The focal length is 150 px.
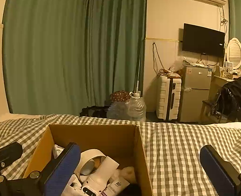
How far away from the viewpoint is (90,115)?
211.1 centimetres

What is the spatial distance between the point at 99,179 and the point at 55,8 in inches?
60.05

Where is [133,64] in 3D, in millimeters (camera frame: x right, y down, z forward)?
(194, -523, 2214)

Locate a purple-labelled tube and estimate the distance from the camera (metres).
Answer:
(115, 189), 0.241 metres

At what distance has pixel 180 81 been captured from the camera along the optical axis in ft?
5.549

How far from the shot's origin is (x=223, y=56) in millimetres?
1795

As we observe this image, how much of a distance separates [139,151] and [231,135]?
403mm

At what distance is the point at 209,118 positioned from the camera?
176.1cm

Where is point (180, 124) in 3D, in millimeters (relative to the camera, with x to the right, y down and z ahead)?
(208, 95, 475)

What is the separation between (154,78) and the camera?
2145 mm

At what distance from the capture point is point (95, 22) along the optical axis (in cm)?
205.2

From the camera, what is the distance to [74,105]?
190.3 cm

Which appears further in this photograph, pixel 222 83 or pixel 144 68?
pixel 144 68

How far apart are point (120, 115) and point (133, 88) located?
2.192 ft

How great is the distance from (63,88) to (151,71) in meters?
1.285

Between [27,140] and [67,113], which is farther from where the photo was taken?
[67,113]

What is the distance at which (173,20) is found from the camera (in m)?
1.859
